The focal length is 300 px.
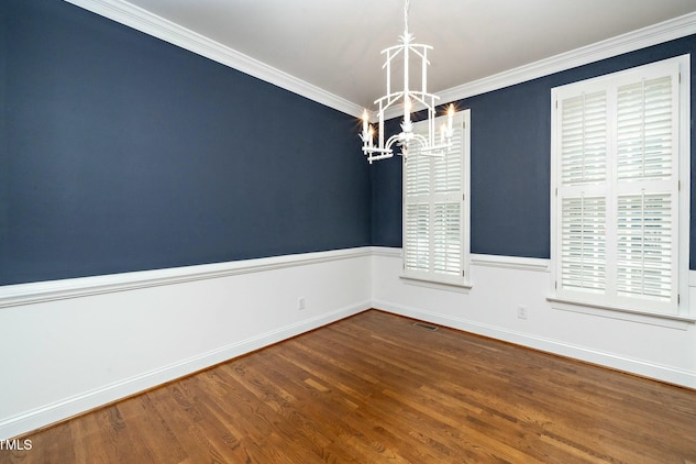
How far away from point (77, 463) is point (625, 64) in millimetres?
4668

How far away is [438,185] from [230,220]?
2356 mm

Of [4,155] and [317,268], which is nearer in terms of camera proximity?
[4,155]

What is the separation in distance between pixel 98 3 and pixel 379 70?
7.35ft

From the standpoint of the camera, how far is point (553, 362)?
275cm

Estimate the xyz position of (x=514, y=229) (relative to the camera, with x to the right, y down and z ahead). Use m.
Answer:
(1.72, -0.03, 3.15)

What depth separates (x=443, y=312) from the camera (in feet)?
11.9

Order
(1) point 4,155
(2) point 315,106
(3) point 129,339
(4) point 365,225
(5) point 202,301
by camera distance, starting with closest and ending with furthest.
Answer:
(1) point 4,155, (3) point 129,339, (5) point 202,301, (2) point 315,106, (4) point 365,225

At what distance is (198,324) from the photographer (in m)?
2.56

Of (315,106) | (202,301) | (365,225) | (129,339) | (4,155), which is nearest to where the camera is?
(4,155)

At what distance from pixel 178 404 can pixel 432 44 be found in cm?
342

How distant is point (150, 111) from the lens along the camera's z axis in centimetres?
229

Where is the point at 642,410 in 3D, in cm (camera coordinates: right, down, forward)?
(197, 119, 204)

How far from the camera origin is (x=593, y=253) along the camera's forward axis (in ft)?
8.86

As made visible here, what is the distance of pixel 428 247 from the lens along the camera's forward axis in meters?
3.73

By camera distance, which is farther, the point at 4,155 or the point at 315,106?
the point at 315,106

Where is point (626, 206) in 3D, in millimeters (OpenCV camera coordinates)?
(2304, -214, 2525)

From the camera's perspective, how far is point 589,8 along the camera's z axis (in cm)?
215

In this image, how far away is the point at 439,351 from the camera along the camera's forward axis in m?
2.97

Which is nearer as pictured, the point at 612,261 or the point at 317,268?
the point at 612,261

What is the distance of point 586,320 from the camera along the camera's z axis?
108 inches

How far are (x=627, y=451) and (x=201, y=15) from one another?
388 centimetres

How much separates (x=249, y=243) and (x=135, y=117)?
1.33 metres
